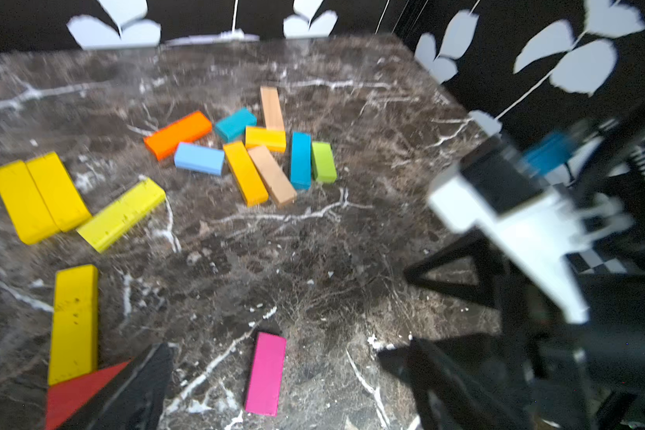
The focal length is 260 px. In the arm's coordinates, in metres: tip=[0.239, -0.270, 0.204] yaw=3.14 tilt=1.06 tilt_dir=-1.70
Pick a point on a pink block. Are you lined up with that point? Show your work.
Pink block: pixel (265, 374)
Going straight down, the gripper lands at: (241, 373)
Error right in the picture ≈ 0.021 m
Error up in the picture ≈ -0.001 m
Picture right, in the arm's axes = (cos(yaw), sin(yaw)) = (cos(3.14), sin(3.14)) = (-1.000, 0.002)
Picture up, in the arm's axes = (-sin(yaw), cos(yaw)) = (-0.002, -1.000)
Move = error right × picture right + error up × picture up = 0.021 × (-1.000, 0.002) + (-0.001) × (-0.002, -1.000) = (-0.021, 0.001) m
Target = tip + move = (0.239, -0.270) + (-0.021, 0.001) = (0.218, -0.269) m
Length of the move = √((-0.021)² + 0.001²) = 0.021 m
Lined up (within 0.02 m)? 0.021 ≥ 0.02, so no
